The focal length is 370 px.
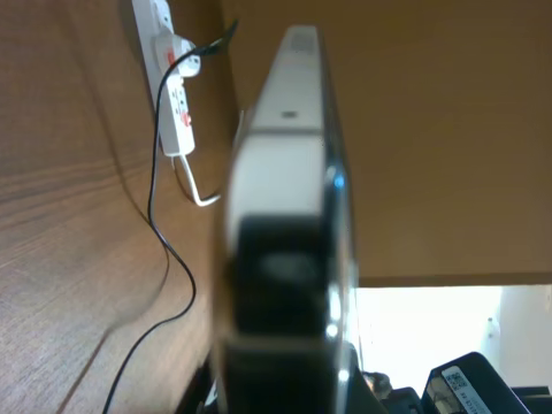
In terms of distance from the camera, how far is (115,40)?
438mm

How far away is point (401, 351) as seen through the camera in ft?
7.886

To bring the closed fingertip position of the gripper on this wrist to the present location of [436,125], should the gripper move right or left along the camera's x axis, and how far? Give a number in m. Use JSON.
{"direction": "right", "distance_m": 0.338}

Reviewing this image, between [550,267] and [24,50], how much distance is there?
3.318 ft

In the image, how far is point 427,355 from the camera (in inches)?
93.11

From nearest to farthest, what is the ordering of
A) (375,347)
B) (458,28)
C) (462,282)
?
(458,28), (462,282), (375,347)

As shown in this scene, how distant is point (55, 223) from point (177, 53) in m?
0.256

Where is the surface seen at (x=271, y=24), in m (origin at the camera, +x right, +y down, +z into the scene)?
(-0.007, -0.397, 0.815)

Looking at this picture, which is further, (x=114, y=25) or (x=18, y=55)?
(x=114, y=25)

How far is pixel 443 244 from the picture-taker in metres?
0.856

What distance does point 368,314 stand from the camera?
2.377 meters

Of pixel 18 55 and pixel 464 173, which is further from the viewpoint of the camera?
pixel 464 173

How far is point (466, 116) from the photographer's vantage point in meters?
0.754

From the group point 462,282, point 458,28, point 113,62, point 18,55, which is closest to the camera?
point 18,55

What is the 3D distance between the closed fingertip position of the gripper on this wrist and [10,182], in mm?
287

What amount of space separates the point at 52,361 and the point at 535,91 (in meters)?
0.885

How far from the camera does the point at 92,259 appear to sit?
1.207ft

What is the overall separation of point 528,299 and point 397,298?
2.481 ft

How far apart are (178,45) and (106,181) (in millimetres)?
194

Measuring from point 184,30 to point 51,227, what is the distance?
43.5 cm

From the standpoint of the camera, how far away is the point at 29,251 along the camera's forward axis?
0.987 ft

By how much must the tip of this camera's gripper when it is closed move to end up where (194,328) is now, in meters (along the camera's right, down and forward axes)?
(-0.126, 0.147, 0.471)

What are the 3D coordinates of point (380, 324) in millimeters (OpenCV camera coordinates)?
(681, 769, 2382)

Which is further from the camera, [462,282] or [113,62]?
[462,282]

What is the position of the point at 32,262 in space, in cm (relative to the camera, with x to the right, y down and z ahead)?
(-18.7, 4.3, 30.3)

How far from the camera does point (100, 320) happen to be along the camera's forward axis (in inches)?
14.59

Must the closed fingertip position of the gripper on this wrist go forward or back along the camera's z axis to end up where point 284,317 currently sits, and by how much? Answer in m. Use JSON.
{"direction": "back", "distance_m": 0.040}
